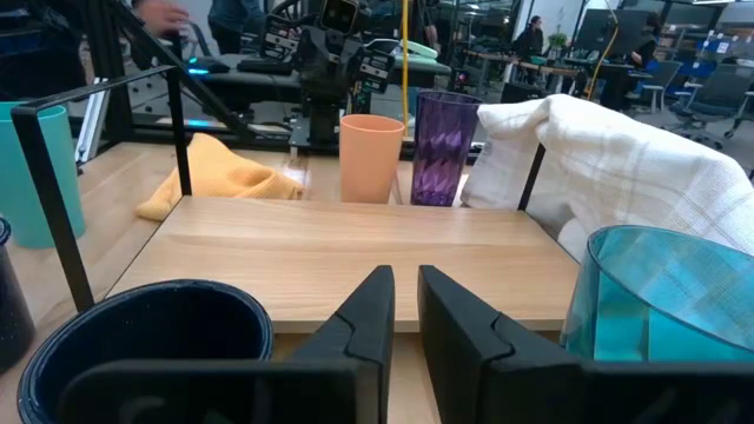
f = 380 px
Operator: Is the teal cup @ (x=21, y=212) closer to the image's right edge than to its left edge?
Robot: no
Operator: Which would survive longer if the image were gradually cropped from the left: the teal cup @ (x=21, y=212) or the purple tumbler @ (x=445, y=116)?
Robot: the purple tumbler
